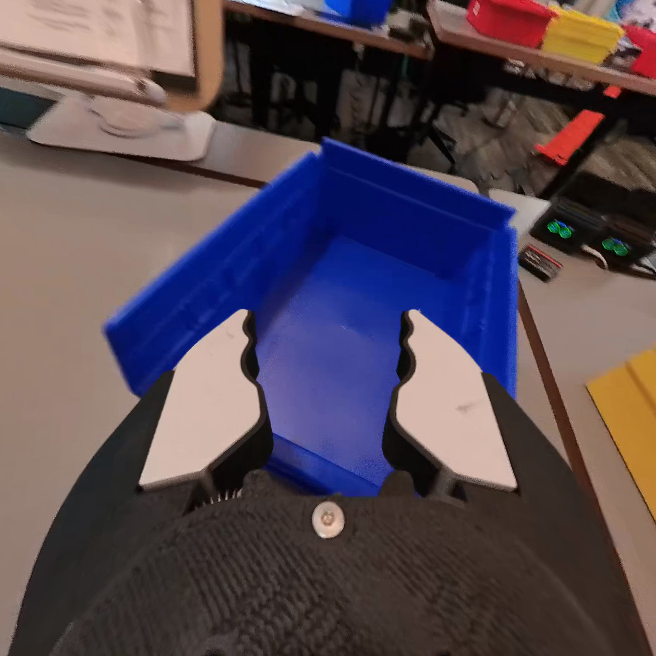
From the surface at column 570, row 15 to the blue bin located at column 219, row 269 it is 179.9 cm.
Between the blue bin located at column 219, row 269 and the surface at column 459, row 242, the more distant from the lens is the surface at column 459, row 242.
The actual distance between the surface at column 574, row 414 and the white stand located at column 117, row 131 is close to 69.1 cm.
Measured point to point, the surface at column 459, row 242 and the surface at column 631, row 379 are 20.6 cm apart.
Relative to the camera, the white stand located at column 117, row 131 sits at a depth of 41.0 cm.
